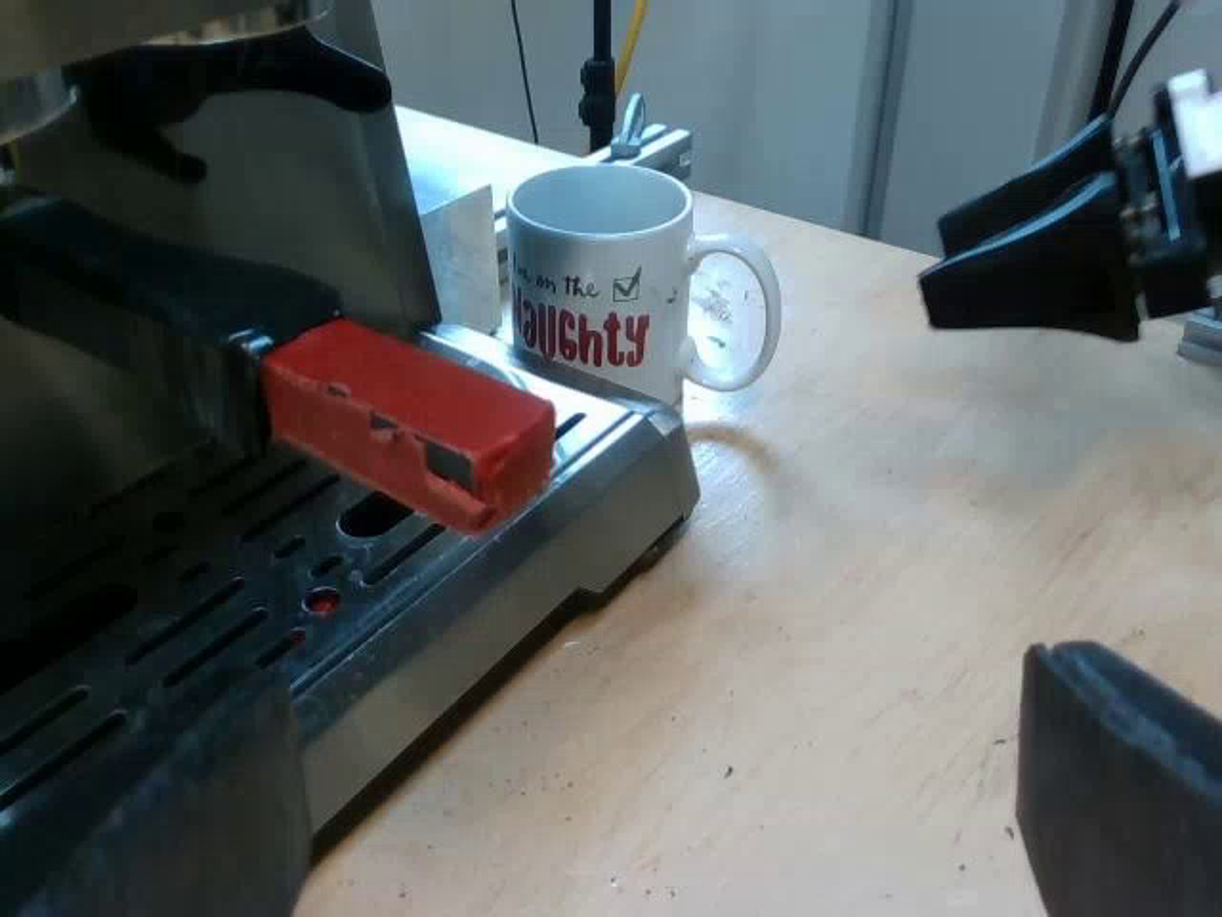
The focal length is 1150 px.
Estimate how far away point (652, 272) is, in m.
0.479
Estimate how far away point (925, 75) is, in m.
1.600
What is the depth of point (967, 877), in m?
0.337
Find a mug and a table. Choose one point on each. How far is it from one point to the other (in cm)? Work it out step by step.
Mug: pixel (598, 287), depth ≈ 47.5 cm
Table: pixel (862, 575), depth ≈ 44.6 cm
Gap across the image ≈ 15.5 cm
Depth gap = 47.5 − 44.6 = 2.9 cm
Straight-line distance = √(gap across the image² + depth gap²) = √(15.5² + 2.9²) = 15.8 cm
